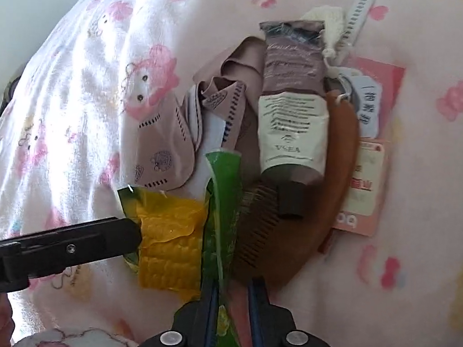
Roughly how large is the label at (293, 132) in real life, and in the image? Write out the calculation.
Real span ≈ 3.5 cm
Opposite edges: (258, 131), (327, 134)
Span in pixels = √((327 - 258)² + (134 - 131)²) = 69 px
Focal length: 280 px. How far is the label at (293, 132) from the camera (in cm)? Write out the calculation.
Depth = focal length × real span / span in pixels = 280 × 3.5 / 69 = 14.2 cm
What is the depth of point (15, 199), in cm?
27.3
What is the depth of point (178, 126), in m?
0.19
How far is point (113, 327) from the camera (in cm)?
19.2
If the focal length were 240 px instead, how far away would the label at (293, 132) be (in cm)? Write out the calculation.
Depth = focal length × real span / span in pixels = 240 × 3.5 / 69 = 12.2 cm
